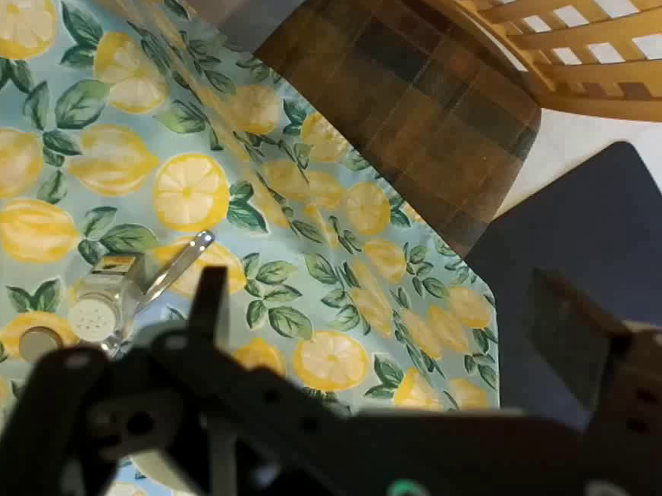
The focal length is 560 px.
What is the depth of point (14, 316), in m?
0.576
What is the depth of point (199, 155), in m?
0.521
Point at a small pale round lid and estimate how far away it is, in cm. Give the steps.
Location: (93, 312)
Edges: (78, 301), (111, 334)
Span in the image = sqrt((111 - 78)**2 + (334 - 301)**2) = 47 px
Physical span ~ 3.9 cm
Distance = focal length * physical span / span in the image = 560 * 3.9 / 47 = 46.5 cm
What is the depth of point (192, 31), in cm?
75.3
